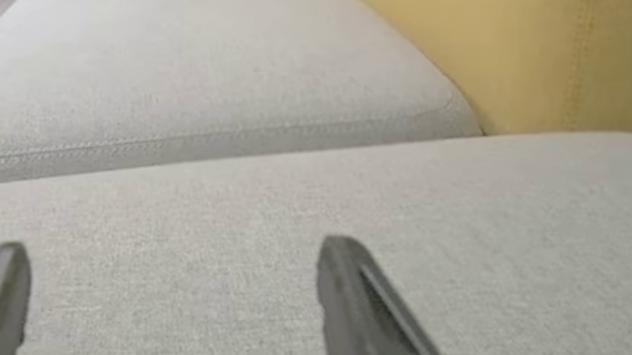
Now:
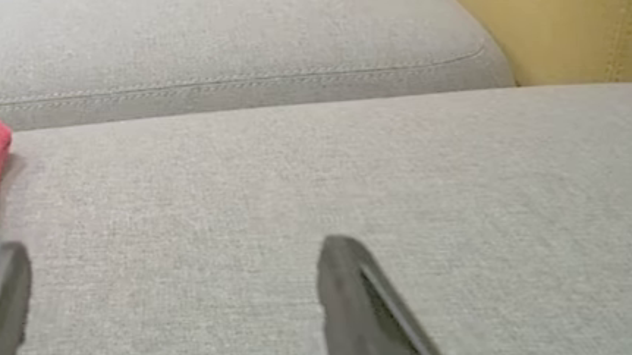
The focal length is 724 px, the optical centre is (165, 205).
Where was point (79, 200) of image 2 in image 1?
[87, 236]
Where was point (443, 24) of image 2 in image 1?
[414, 80]
